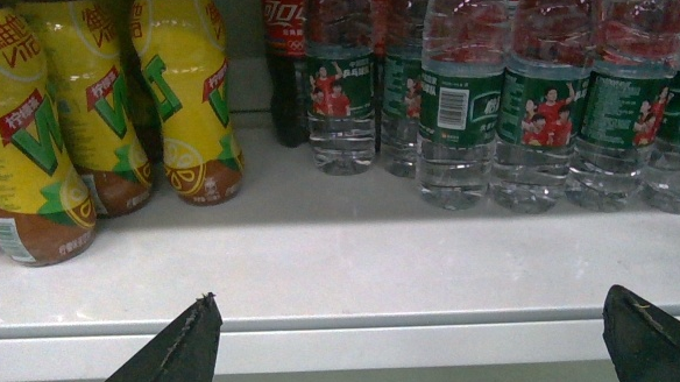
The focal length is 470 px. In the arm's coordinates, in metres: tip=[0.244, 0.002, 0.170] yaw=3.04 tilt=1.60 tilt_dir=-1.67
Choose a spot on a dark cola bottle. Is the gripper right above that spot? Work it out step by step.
Dark cola bottle: at (284, 37)
Going straight down, the gripper lands: below the image
Error right in the image ≈ -0.086 m
Error up in the image ≈ 0.395 m
Image right, in the arm's axes = (cos(yaw), sin(yaw)) = (cos(3.04), sin(3.04)) = (-0.995, 0.101)
Image up, in the arm's axes = (-sin(yaw), cos(yaw)) = (-0.101, -0.995)
Move = error right × image right + error up × image up = -0.086 × (-0.995, 0.101) + 0.395 × (-0.101, -0.995) = (0.046, -0.402) m
New position = tip + move = (0.244, 0.002) + (0.046, -0.402) = (0.290, -0.400) m
Distance to move = √(0.046² + (-0.402)²) = 0.405 m
Lined up (within 0.02 m)? 0.405 ≥ 0.02, so no
